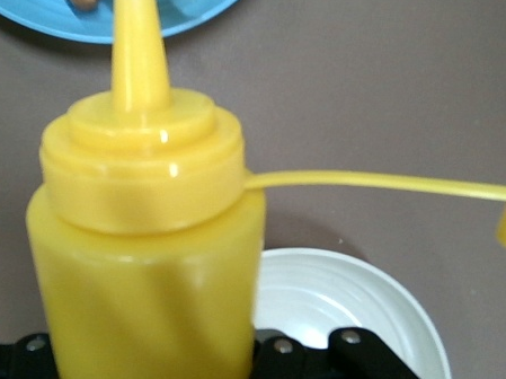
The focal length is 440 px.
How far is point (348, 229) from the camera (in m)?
0.267
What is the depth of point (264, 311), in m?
0.255
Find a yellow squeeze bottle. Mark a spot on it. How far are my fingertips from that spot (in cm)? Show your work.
Where the fingertips would meet: at (174, 307), depth ~ 16.4 cm
Yellow squeeze bottle: at (147, 222), depth ~ 7.7 cm
Forward = object depth - fingertip depth = 7.7 - 16.4 = -8.7 cm
Right of the fingertips ~ 0.1 cm
Down from the fingertips ~ -4.7 cm
Distance = sqrt(forward**2 + right**2 + down**2) = sqrt((-8.7)**2 + 0.1**2 + (-4.7)**2) = 9.9 cm
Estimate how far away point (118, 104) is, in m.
0.082
